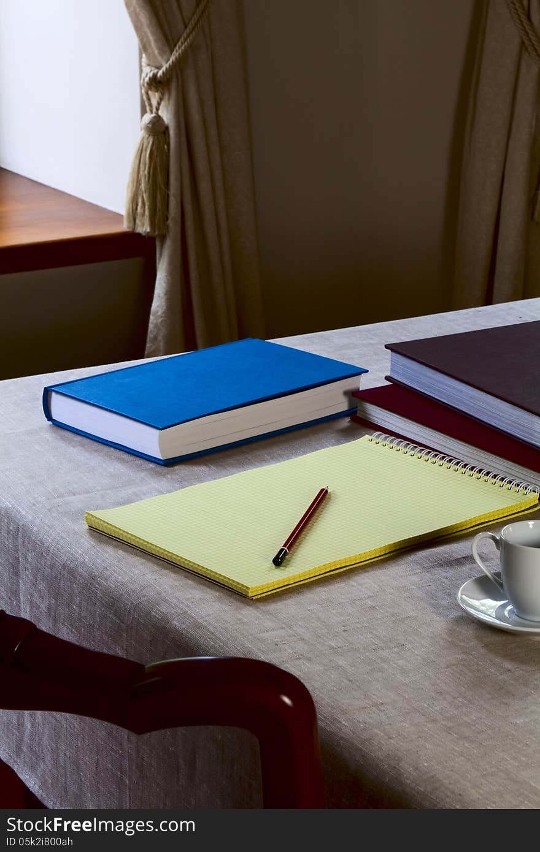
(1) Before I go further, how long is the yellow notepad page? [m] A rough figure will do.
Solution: 0.3 m
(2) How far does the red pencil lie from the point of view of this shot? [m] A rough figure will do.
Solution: 1.2 m
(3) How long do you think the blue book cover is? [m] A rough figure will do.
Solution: 0.3 m
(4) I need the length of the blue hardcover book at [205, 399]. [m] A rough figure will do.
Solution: 0.3 m
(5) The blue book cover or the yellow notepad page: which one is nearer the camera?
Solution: the yellow notepad page
